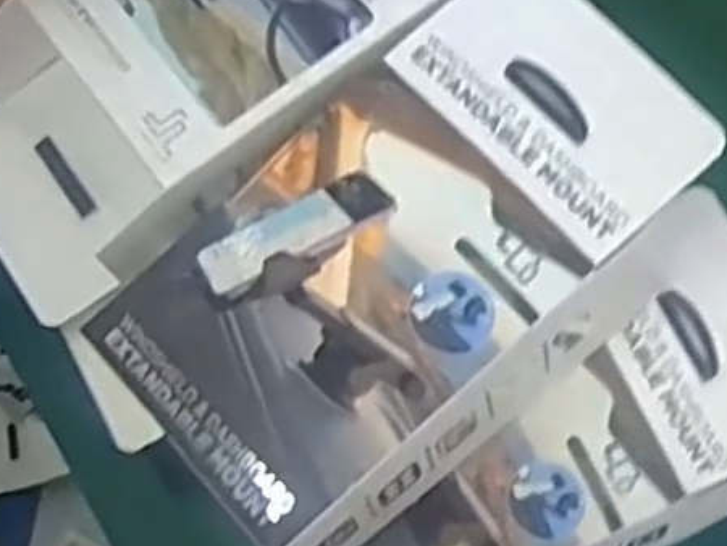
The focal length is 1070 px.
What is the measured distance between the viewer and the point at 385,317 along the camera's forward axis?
1.404ft

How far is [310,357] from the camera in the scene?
1.401 ft

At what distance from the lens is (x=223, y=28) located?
0.483 metres

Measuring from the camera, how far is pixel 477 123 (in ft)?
1.491

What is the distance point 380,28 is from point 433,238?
10.1 centimetres

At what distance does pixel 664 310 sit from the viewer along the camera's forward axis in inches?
19.37

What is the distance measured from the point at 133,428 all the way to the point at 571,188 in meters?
0.228

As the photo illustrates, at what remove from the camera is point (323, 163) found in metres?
0.460

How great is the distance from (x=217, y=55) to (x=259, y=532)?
208mm

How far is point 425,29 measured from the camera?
1.559ft

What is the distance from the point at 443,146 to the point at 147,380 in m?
0.156

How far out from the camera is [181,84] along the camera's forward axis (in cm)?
47.3

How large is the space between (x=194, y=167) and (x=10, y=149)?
0.140 m

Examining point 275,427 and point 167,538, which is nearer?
point 275,427

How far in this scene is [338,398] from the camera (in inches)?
16.46

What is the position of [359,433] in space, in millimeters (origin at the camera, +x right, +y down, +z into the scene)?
(-2, 62, 411)

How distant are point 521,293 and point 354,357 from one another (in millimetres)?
72

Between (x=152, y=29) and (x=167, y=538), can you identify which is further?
(x=167, y=538)

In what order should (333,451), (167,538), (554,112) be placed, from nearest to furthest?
1. (333,451)
2. (554,112)
3. (167,538)

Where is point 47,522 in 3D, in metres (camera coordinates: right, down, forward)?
(-0.381, 0.301, 1.285)

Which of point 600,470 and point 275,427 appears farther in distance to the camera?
point 600,470

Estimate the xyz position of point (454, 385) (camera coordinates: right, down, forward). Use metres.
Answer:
(0.036, 0.044, 0.419)

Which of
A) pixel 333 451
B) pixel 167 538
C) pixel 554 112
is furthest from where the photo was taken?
pixel 167 538
